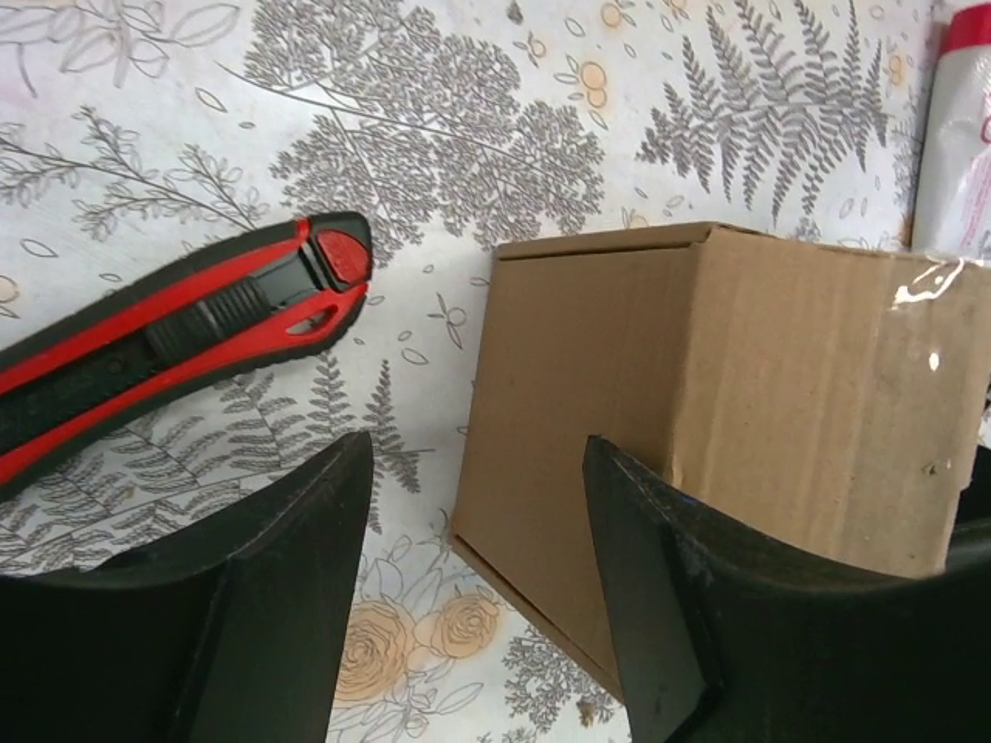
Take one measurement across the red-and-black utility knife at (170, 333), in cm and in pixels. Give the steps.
Real size ~ 3.3 cm
Opposite edges: (144, 277), (197, 390)
Size in the image = sqrt((197 - 144)**2 + (390 - 277)**2) = 125 px
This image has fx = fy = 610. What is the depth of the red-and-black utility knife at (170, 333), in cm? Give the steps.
Distance from the camera = focal length * real size / size in the image = 610 * 3.3 / 125 = 16.1 cm
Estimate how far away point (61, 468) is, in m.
0.170
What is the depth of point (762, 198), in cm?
27.0
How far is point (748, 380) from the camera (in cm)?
14.1
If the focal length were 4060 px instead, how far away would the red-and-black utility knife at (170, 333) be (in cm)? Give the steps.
Distance from the camera = focal length * real size / size in the image = 4060 * 3.3 / 125 = 107.2 cm
